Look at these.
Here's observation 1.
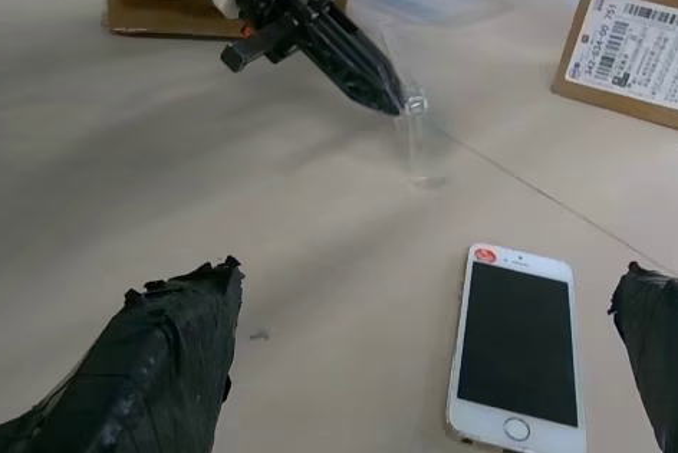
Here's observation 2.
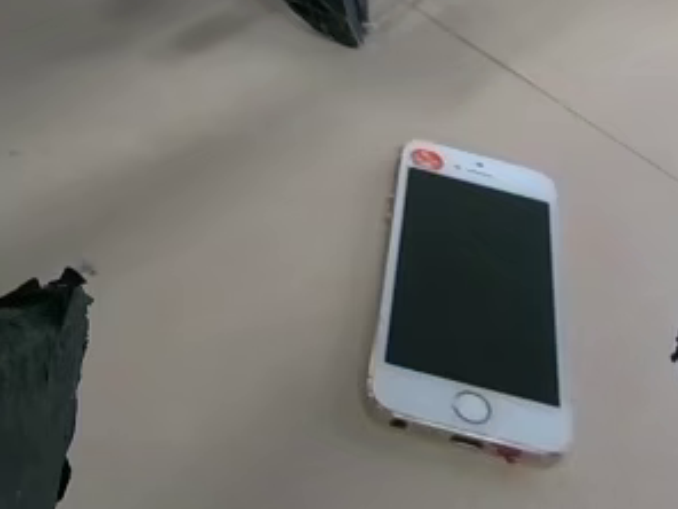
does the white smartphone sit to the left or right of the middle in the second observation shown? right
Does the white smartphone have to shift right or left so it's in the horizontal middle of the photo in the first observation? left
